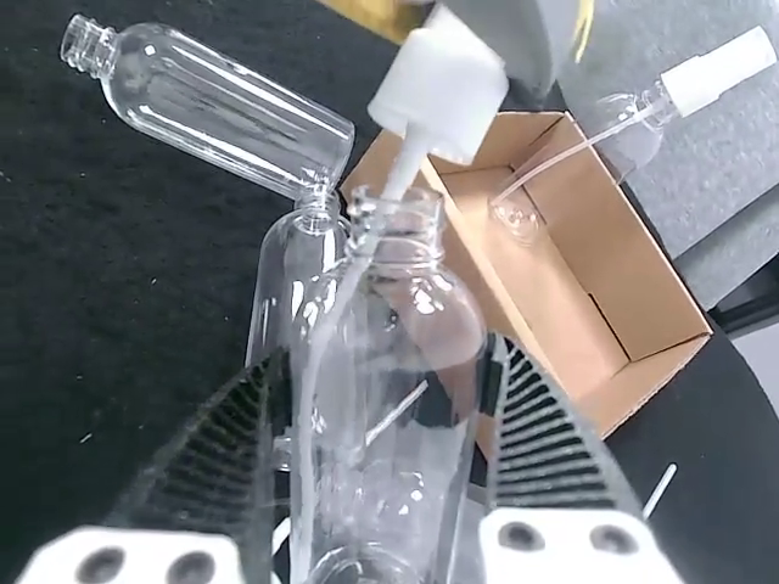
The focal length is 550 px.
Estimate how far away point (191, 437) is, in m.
0.102
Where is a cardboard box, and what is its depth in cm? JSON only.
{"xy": [593, 298], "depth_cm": 34.9}
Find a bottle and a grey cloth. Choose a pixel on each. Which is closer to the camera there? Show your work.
Bottle: at (183, 94), depth ≈ 21.2 cm
Grey cloth: at (712, 167), depth ≈ 43.7 cm
Compare the depths: 21.2 < 43.7
Closer: bottle
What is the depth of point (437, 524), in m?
0.141
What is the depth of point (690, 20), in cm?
43.9
